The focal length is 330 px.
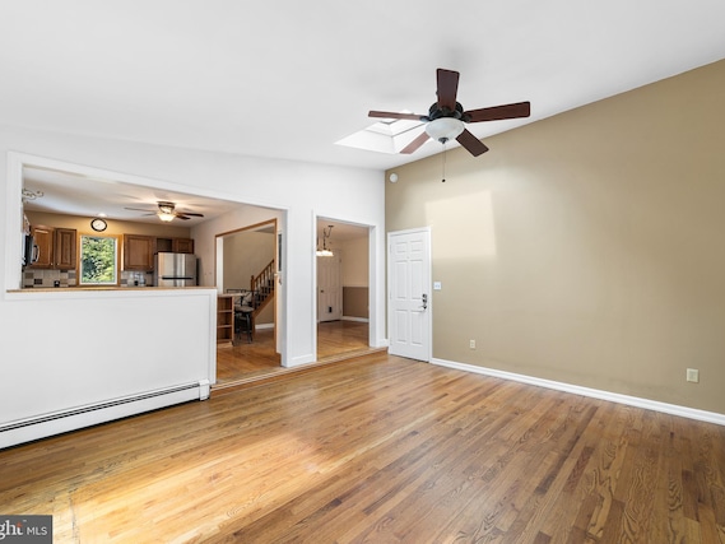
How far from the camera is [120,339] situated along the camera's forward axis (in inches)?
131

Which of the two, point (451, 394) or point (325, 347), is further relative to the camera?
point (325, 347)

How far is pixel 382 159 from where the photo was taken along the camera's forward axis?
528cm

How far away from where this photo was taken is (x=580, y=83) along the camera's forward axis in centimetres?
325

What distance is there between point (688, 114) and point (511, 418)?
3513 mm

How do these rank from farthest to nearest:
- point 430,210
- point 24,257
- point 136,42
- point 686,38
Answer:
point 430,210
point 24,257
point 686,38
point 136,42

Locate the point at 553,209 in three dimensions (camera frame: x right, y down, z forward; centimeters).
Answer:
(241, -79, 402)

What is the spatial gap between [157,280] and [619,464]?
8999mm

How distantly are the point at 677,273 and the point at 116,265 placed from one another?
9.98 metres

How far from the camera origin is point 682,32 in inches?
101

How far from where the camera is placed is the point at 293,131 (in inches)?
147

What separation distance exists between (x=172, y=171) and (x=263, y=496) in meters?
3.40

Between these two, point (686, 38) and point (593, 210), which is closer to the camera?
point (686, 38)

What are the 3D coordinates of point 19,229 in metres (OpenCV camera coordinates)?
(-2.92, -0.36, 2.88)

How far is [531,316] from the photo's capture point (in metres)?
4.21

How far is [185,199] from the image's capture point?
5640mm

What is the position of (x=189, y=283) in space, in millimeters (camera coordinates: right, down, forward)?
(-4158, 274, 7991)

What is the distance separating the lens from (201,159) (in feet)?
13.0

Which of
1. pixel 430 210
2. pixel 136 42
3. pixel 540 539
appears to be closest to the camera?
pixel 540 539

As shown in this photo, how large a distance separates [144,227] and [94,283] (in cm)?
161

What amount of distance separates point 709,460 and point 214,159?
553 centimetres

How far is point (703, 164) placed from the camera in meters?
3.08
